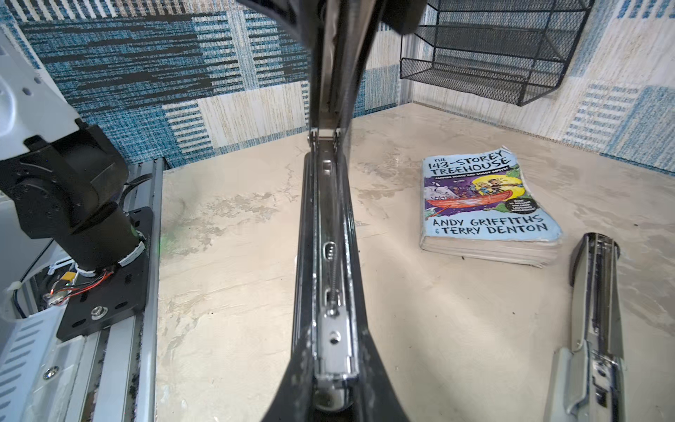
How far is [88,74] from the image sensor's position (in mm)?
438

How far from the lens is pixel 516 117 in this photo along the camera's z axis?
1.826 ft

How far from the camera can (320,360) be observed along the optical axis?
0.071 metres

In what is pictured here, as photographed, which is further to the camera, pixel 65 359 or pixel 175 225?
pixel 175 225

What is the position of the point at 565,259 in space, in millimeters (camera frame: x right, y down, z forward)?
(256, 53, 262)

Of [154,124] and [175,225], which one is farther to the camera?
[154,124]

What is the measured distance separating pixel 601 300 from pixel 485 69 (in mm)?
554

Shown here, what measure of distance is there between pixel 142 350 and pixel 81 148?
19.2 cm

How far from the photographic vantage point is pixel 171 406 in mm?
184

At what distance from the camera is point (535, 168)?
0.407 m

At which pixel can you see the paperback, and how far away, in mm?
(482,197), 311 mm

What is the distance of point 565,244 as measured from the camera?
0.278 meters

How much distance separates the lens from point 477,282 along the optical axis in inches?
9.76

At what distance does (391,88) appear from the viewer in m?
0.773

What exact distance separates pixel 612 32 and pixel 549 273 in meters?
0.451

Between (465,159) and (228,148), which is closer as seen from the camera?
(465,159)

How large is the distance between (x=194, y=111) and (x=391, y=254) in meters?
0.533

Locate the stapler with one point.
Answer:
[330,277]

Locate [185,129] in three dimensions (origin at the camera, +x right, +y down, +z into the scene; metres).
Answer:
(-0.343, -0.169, 0.550)
